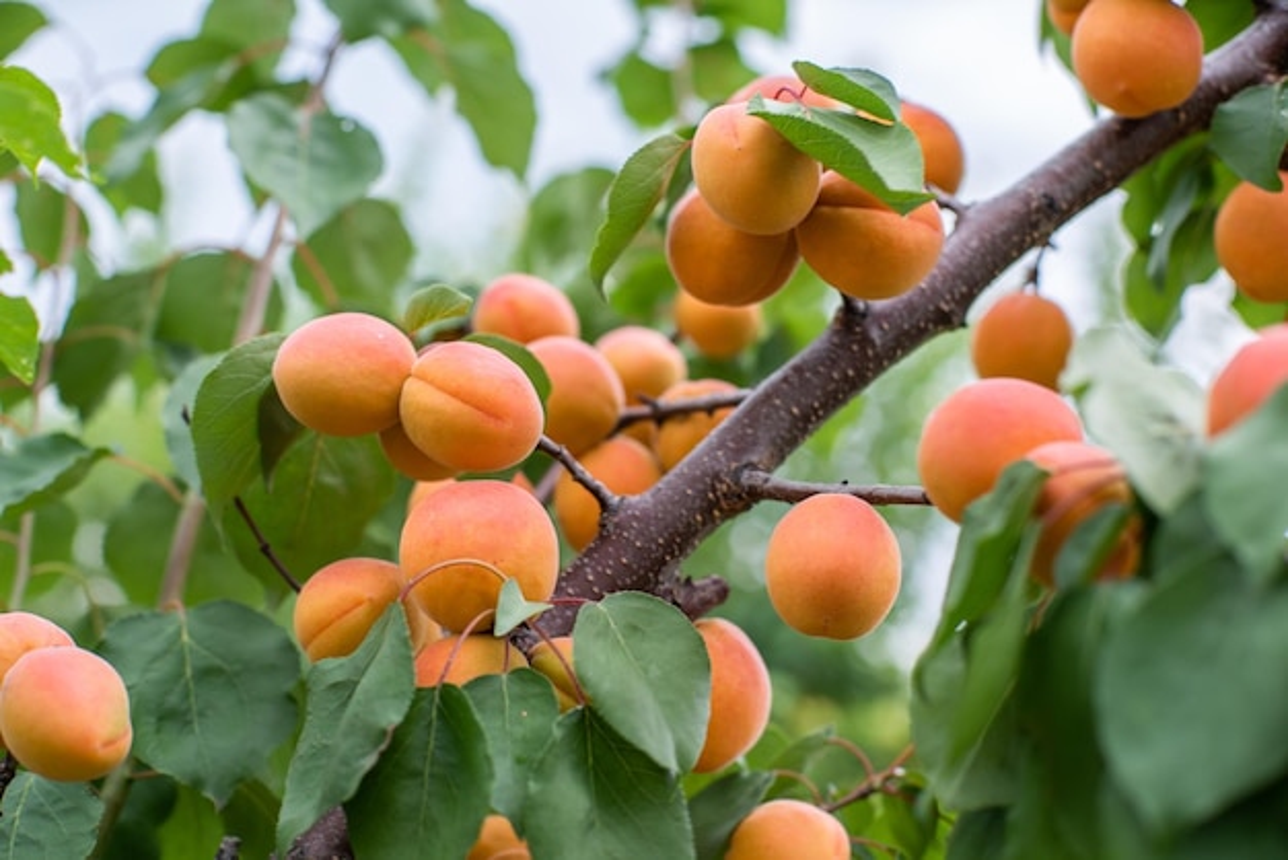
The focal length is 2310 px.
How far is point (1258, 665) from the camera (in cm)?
50.4
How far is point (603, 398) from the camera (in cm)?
87.4
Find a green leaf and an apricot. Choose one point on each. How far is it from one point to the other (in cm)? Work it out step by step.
Green leaf: pixel (346, 723), depth: about 66.0 cm
Apricot: pixel (988, 437), depth: about 62.1 cm
Difference in the image plane: about 19.5 cm
Depth difference = 66.0 - 62.1 = 3.9 cm
Straight-line distance = sqrt(difference in the image plane^2 + depth difference^2) = sqrt(19.5^2 + 3.9^2) = 19.9 cm
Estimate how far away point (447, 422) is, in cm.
70.6
